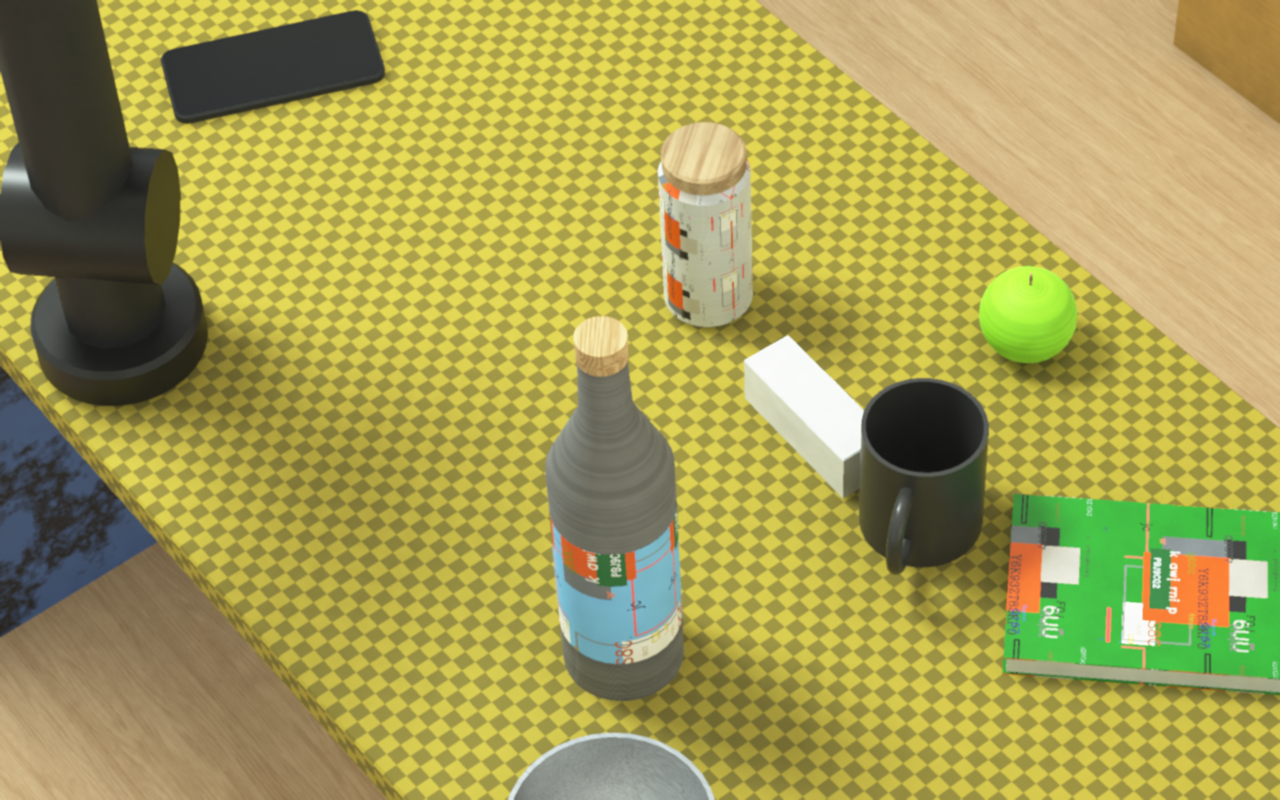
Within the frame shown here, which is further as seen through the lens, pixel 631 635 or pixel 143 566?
pixel 143 566

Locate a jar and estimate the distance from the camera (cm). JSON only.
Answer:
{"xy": [706, 224], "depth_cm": 213.2}

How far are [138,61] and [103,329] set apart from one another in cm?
31.7

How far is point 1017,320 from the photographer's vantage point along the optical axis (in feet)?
7.03

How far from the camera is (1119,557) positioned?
2057mm

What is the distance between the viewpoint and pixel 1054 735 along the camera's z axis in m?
1.99

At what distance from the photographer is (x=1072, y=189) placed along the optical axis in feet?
11.43

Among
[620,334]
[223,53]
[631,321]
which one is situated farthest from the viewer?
[223,53]

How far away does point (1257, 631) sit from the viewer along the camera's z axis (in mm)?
2016

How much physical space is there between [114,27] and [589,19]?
0.35 meters

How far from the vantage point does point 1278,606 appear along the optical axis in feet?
6.65

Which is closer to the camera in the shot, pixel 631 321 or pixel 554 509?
pixel 554 509

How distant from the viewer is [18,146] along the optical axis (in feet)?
6.93

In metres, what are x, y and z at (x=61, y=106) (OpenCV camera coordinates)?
(-0.356, -0.181, 2.006)

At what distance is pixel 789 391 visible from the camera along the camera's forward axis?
2.12 meters

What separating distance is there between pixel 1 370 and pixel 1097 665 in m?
1.27

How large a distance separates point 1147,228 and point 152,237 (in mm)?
1593

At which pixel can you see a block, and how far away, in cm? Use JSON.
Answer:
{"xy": [807, 411], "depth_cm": 211.3}

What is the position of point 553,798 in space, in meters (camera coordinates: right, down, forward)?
(-0.052, 0.240, 1.958)
